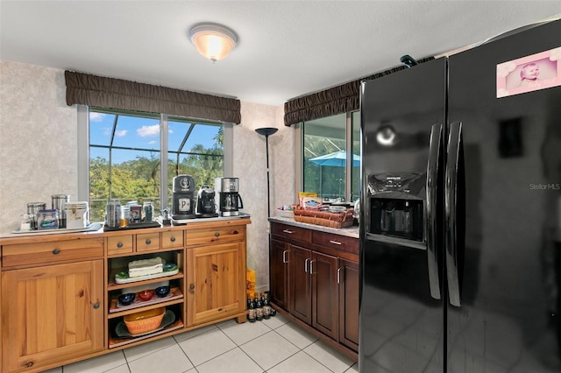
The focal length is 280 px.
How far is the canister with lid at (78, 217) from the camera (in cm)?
210.2
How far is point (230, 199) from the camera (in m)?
2.79
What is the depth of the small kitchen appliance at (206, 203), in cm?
269.5
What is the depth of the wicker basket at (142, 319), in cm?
230.3
